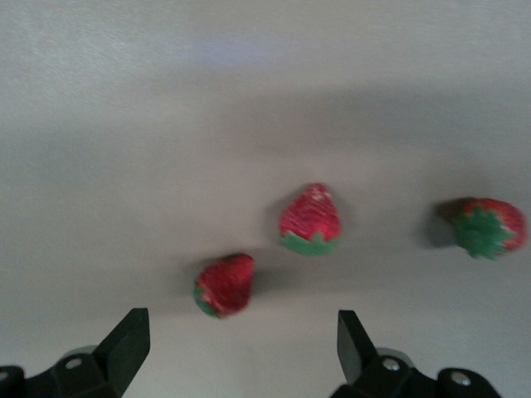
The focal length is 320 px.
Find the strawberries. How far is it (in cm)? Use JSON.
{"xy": [310, 220], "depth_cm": 15.8}
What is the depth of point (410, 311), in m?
0.207
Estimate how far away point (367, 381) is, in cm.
9.6
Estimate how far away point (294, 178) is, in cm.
17.4
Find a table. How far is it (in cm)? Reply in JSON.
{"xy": [166, 124], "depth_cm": 16.3}
